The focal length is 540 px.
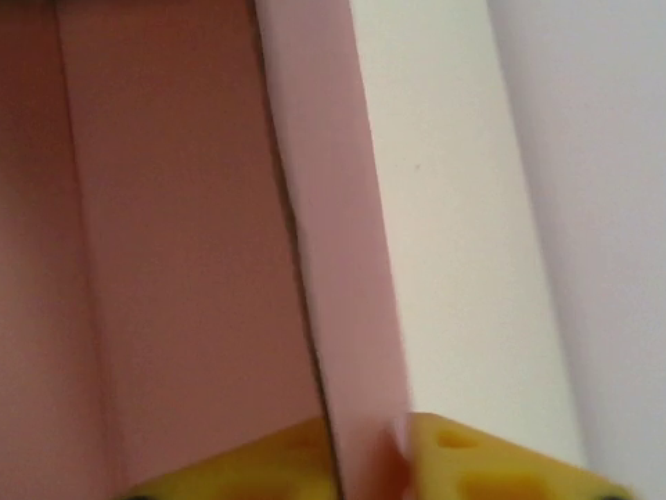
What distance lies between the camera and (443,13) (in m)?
0.340

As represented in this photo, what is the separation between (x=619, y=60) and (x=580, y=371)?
27.3 centimetres

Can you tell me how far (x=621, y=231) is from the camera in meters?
0.442

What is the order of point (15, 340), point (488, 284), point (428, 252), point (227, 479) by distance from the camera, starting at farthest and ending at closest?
point (488, 284) > point (428, 252) > point (15, 340) > point (227, 479)

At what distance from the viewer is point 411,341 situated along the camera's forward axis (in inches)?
10.78

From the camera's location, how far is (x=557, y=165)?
0.453 metres

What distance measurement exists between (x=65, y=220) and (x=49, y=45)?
0.149 feet

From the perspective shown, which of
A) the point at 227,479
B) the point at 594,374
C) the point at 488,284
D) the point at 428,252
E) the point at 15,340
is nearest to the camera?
the point at 227,479

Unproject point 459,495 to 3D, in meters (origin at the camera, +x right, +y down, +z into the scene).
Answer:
(0.015, 0.030, 0.065)

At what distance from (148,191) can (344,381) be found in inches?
3.70

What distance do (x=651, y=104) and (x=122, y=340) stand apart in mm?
415

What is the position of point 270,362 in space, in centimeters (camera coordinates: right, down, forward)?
(-1.5, 2.8, 13.8)

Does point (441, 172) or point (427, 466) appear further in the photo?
point (441, 172)

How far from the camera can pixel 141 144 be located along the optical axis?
0.141 m

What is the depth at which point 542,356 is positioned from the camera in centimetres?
41.4

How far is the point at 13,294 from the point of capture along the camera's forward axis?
0.434 ft

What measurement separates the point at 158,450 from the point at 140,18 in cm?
11.0

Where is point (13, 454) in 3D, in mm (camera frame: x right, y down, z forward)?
(-72, 46, 129)

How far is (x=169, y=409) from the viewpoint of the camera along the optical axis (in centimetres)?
14.4

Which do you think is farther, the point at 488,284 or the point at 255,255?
the point at 488,284

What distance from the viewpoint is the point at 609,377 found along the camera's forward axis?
0.488 metres

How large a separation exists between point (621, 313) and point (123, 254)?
44.9 cm
